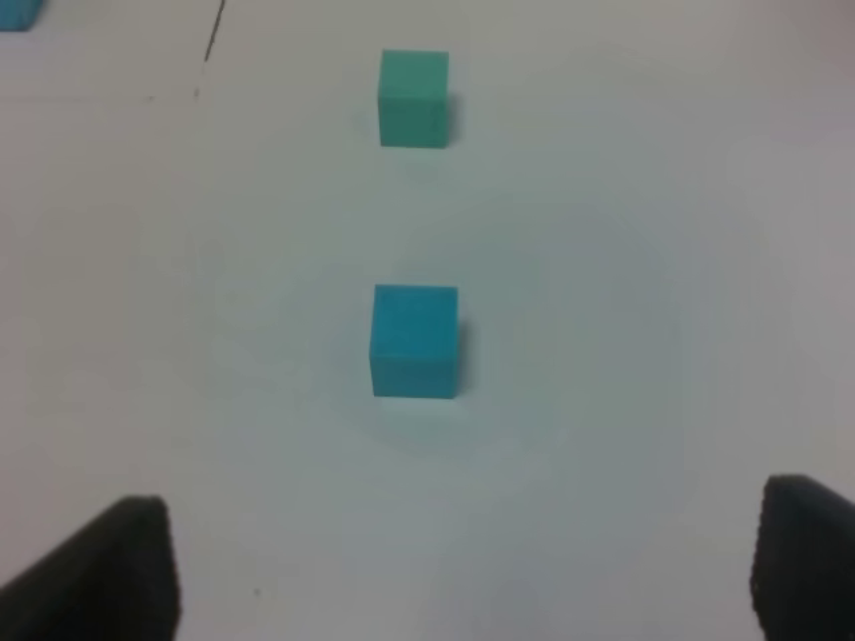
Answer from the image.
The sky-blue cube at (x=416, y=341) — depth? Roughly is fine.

Along the camera's viewing axis, the sky-blue cube at (x=416, y=341) is 0.37 metres out.

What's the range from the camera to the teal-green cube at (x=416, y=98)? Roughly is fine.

The range from the camera to the teal-green cube at (x=416, y=98) is 0.48 metres.

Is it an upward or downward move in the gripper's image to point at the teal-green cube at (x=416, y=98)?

In the camera picture, the vertical way to aim at the teal-green cube at (x=416, y=98) is up.

